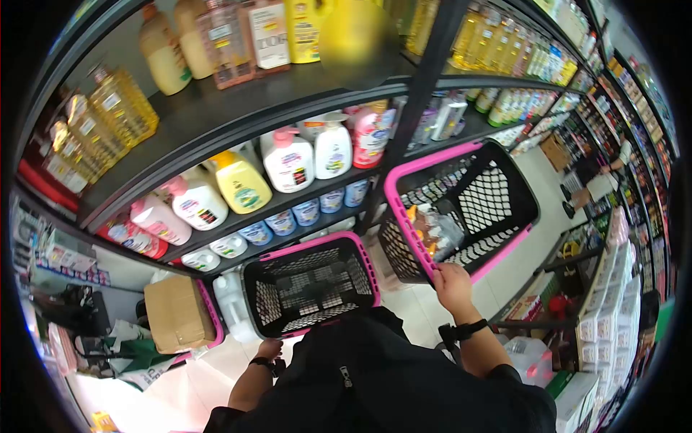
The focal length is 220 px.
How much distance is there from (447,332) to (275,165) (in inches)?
22.36

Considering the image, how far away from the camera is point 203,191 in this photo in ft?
1.48

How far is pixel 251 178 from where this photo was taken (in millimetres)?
487

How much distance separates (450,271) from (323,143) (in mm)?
428

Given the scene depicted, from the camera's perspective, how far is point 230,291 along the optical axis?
85.4 centimetres

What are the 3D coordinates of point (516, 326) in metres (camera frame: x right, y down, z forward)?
(1.173, 0.784, 1.044)

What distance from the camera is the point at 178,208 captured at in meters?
0.42

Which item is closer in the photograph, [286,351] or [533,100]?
[286,351]

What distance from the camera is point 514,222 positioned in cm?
68.4

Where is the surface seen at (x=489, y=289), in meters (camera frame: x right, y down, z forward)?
(1.058, 0.568, 1.326)

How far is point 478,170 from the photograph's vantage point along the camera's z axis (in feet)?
2.62

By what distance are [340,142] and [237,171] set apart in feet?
0.84

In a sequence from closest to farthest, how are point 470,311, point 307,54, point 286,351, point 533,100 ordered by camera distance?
point 307,54, point 470,311, point 286,351, point 533,100

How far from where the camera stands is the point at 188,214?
439 mm

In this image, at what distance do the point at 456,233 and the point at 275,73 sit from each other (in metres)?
0.98

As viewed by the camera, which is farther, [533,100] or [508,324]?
[508,324]

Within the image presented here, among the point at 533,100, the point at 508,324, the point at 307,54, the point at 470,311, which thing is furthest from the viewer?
the point at 508,324

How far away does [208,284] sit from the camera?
0.86 meters

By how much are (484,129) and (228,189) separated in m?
1.07

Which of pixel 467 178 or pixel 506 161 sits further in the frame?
pixel 467 178

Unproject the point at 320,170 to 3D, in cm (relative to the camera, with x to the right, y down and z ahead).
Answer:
(-7.4, -11.7, 61.0)

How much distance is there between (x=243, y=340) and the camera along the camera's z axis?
2.512 feet

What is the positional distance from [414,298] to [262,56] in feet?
4.80
